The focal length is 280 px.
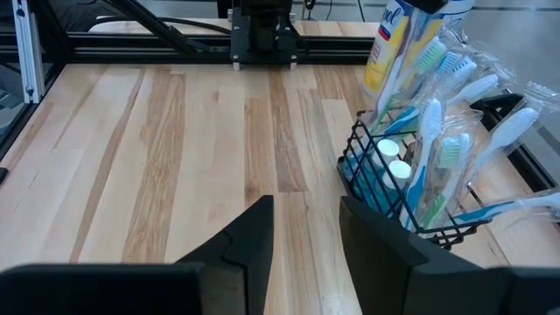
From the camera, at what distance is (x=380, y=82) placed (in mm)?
470

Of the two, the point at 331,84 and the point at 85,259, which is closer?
the point at 85,259

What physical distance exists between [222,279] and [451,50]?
0.28m

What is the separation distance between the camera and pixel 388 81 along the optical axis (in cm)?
28.0

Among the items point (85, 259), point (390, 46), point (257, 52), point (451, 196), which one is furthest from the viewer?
point (257, 52)

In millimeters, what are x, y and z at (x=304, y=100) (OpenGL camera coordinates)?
(42, 100, -486)

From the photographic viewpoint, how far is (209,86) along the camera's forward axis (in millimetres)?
493

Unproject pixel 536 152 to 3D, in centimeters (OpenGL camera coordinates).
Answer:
(38.2, 0.9, -41.7)

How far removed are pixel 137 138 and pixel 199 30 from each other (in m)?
0.30

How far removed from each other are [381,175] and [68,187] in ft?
1.23

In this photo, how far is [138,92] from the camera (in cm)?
47.2

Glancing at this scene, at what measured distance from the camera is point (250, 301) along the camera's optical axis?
0.218ft

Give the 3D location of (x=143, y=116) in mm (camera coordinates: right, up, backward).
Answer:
(-210, 65, -437)

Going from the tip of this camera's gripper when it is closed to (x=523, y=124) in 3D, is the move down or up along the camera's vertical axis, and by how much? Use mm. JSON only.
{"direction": "up", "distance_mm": 42}

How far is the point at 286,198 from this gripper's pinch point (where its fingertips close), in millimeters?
257

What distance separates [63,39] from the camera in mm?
480

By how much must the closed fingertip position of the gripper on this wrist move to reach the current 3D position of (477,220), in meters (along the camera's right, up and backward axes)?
(0.160, -0.035, -0.133)

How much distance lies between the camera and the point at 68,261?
29.9 cm

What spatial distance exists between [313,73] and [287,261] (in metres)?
0.36

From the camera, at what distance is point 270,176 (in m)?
0.38

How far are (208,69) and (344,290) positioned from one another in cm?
42.8

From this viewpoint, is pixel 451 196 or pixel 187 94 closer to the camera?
pixel 451 196

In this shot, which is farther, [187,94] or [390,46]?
[187,94]

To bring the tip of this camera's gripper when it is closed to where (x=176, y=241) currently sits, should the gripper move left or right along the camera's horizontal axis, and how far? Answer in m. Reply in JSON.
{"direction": "left", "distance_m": 0.128}

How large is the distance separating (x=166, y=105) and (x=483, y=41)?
10.322 ft

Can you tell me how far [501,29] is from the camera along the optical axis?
9.111 feet

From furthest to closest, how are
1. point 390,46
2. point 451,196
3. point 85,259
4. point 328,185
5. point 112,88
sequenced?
1. point 112,88
2. point 390,46
3. point 328,185
4. point 85,259
5. point 451,196
